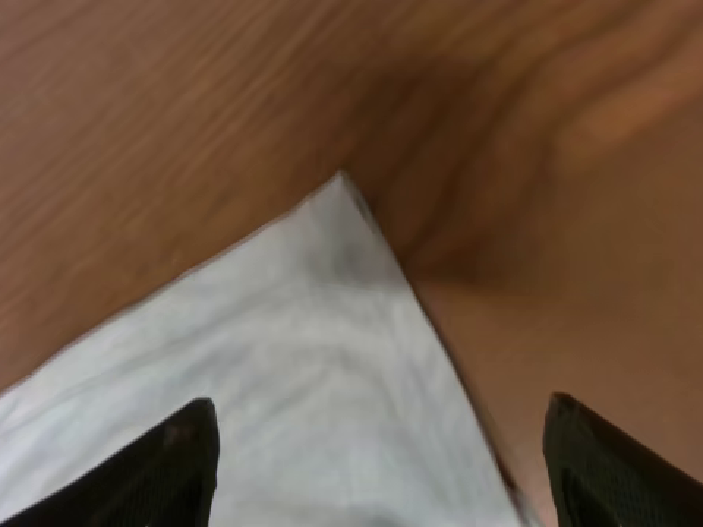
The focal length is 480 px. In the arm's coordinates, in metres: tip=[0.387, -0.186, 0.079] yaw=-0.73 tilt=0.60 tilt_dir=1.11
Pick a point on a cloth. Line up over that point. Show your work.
Cloth: pixel (286, 334)
Spot straight below the gripper: (419, 386)
Error right in the picture ≈ -0.053 m
Error up in the picture ≈ 0.019 m
Picture right, in the arm's axes = (cos(yaw), sin(yaw)) = (cos(-0.73), sin(-0.73)) = (0.745, -0.667)
Picture up, in the arm's axes = (-sin(yaw), cos(yaw)) = (0.667, 0.745)
Move = error right × picture right + error up × picture up = -0.053 × (0.745, -0.667) + 0.019 × (0.667, 0.745) = (-0.027, 0.050) m
Goal = tip + move = (0.387, -0.186) + (-0.027, 0.050) = (0.360, -0.136) m
Length of the move = √((-0.027)² + 0.050²) = 0.057 m
Lined up before moving (within 0.02 m)? 0.057 ≥ 0.02, so no
